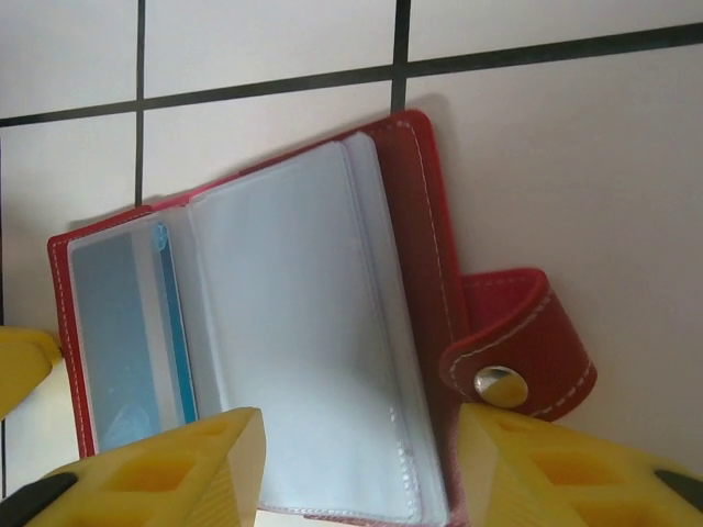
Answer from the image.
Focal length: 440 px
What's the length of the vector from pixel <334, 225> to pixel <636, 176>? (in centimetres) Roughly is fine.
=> 7 cm
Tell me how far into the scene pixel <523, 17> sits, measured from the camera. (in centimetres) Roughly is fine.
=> 10 cm
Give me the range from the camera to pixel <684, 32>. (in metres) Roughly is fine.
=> 0.08 m
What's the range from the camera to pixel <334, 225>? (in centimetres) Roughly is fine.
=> 11 cm
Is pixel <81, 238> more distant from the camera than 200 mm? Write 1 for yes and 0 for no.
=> 0
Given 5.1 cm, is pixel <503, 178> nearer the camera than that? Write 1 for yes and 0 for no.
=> 0
